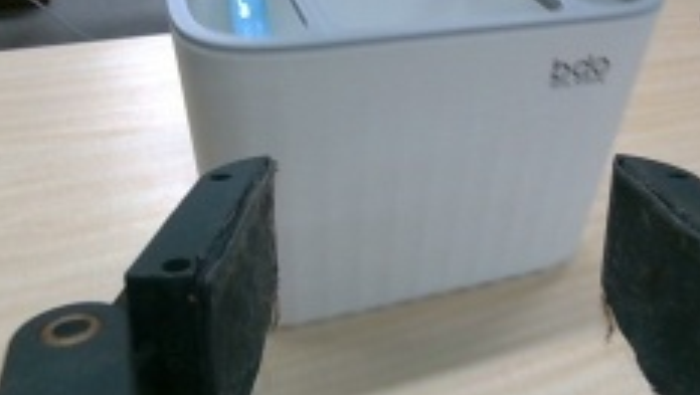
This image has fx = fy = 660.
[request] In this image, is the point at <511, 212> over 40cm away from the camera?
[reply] No
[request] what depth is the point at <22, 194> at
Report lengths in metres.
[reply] 0.293m
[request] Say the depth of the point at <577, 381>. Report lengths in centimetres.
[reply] 22.0cm
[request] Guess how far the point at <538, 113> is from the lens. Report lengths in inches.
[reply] 7.8in
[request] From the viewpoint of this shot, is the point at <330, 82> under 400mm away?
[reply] Yes
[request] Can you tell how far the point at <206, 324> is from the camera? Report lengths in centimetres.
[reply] 7.2cm
